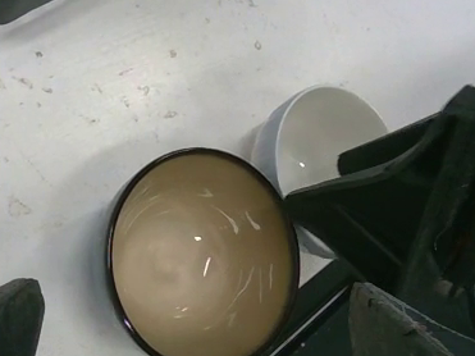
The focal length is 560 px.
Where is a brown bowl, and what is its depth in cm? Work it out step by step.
Position in the image: (202, 250)
Endpoints: (108, 267), (297, 253)
Size in the image = √((297 - 108)² + (267 - 253)²) = 190 px
Real size ≈ 11.2 cm
Distance = focal length × real size / size in the image = 560 × 11.2 / 190 = 33.0 cm
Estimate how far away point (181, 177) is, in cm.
32.2
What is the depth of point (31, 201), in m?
0.319
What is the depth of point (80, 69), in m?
0.346
